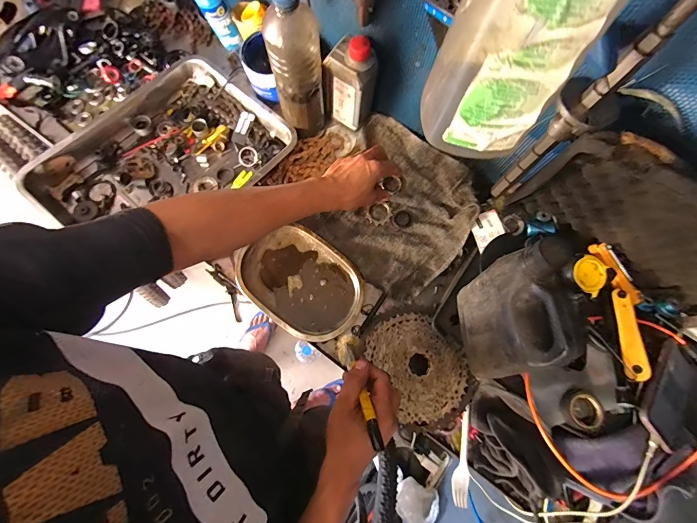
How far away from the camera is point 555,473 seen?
1.566ft

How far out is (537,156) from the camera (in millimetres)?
444

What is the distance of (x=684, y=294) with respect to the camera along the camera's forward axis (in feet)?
1.741

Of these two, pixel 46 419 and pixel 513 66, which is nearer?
pixel 513 66

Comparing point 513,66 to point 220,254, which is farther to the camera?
point 220,254

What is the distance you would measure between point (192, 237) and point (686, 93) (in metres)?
0.536

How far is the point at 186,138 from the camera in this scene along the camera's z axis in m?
0.636

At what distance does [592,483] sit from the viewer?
45.1 cm

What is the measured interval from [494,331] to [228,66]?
684 mm

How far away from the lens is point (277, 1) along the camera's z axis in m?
0.399

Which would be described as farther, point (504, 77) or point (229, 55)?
point (229, 55)

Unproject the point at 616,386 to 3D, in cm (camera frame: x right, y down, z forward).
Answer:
(37.7, 17.7, 47.7)

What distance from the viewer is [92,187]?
0.598 metres

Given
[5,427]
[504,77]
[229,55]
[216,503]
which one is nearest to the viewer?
[504,77]

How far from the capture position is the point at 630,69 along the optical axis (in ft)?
1.017

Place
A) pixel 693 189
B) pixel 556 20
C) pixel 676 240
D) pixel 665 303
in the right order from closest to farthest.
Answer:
pixel 556 20, pixel 693 189, pixel 676 240, pixel 665 303

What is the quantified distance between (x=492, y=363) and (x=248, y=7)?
2.284 ft

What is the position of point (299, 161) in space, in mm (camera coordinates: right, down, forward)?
(-93, -189, 639)

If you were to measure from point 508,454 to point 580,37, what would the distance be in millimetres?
536

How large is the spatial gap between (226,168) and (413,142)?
35.4 cm

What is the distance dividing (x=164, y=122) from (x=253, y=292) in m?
0.373

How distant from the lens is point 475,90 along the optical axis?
0.150 meters

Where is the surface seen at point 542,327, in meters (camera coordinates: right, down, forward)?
(0.205, 0.070, 0.358)
